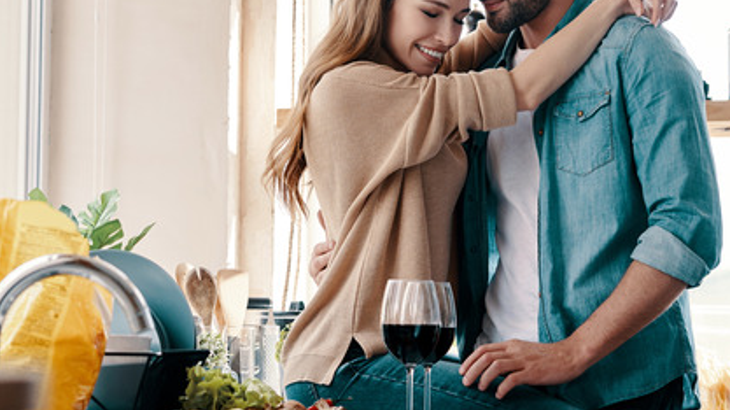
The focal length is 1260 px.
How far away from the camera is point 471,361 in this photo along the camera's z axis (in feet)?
5.98

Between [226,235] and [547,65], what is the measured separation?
4.02ft

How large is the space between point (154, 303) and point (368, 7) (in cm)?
67

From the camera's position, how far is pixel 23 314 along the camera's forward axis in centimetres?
131

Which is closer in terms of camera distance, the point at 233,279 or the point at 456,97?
the point at 456,97

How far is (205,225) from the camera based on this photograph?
3033mm

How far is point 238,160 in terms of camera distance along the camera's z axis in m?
3.21

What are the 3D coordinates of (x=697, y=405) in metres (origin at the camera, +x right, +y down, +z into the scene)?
(0.56, 0.34, 2.11)

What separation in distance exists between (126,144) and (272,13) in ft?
1.73

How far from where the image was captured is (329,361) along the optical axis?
1.93 metres

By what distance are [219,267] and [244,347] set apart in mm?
705

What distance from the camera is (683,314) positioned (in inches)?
82.6

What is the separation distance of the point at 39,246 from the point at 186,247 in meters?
1.61

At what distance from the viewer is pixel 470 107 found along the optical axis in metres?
1.96

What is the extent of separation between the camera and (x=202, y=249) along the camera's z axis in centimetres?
302

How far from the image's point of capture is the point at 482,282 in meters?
2.14

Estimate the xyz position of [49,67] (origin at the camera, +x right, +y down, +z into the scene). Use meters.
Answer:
(-0.77, -0.34, 3.07)

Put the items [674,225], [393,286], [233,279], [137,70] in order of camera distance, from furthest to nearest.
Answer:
[137,70] > [233,279] > [674,225] > [393,286]

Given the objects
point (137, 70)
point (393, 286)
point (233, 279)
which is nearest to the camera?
point (393, 286)

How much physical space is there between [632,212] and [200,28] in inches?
54.9

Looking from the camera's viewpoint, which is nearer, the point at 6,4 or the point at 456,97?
the point at 456,97

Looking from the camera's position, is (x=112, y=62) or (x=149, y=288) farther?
(x=112, y=62)

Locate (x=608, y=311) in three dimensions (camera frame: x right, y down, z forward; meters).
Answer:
(0.37, 0.16, 1.91)
